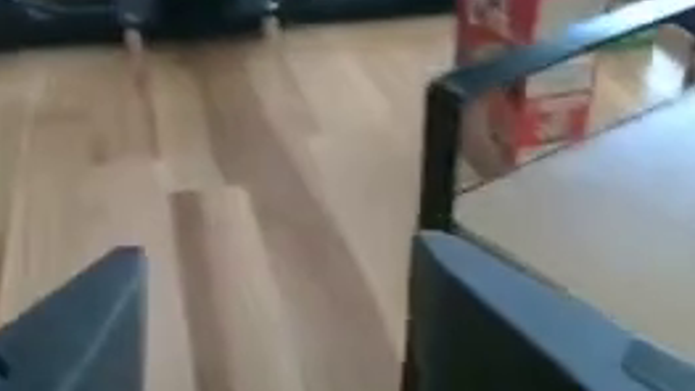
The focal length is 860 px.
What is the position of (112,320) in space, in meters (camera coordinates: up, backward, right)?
(-0.012, -0.079, -0.022)

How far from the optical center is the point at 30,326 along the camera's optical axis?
74 millimetres

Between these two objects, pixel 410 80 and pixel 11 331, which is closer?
pixel 11 331

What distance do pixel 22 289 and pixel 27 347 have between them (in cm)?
36.2

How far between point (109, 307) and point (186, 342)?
1.031 ft

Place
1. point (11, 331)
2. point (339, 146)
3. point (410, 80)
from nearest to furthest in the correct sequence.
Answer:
point (11, 331)
point (339, 146)
point (410, 80)

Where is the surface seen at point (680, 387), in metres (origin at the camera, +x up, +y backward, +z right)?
(-0.014, -0.073, 0.025)

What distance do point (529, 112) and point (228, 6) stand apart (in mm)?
286

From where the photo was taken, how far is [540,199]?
22.3 cm

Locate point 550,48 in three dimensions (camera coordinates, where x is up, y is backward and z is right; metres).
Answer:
(0.036, -0.215, 0.048)

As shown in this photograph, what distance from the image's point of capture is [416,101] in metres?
0.585

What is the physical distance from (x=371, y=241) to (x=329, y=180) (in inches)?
2.40

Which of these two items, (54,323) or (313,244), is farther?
(313,244)

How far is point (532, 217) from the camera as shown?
0.711 feet

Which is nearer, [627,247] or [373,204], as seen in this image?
[627,247]

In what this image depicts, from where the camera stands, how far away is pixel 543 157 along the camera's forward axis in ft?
0.791

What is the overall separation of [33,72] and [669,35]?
0.479m

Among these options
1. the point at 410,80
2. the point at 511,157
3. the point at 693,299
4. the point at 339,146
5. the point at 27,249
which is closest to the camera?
the point at 693,299

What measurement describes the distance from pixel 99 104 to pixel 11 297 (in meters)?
0.204

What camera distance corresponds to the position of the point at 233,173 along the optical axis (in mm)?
502

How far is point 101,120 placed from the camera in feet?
1.797

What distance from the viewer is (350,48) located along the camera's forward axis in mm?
657

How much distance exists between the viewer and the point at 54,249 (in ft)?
1.418
